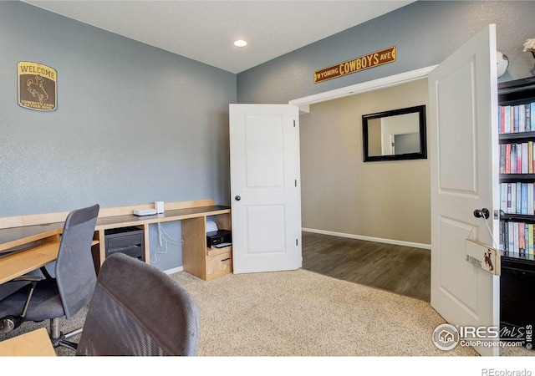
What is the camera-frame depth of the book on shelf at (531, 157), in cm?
178.2
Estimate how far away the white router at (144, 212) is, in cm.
280.3
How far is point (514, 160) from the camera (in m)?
1.842
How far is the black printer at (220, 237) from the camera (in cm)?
318.2
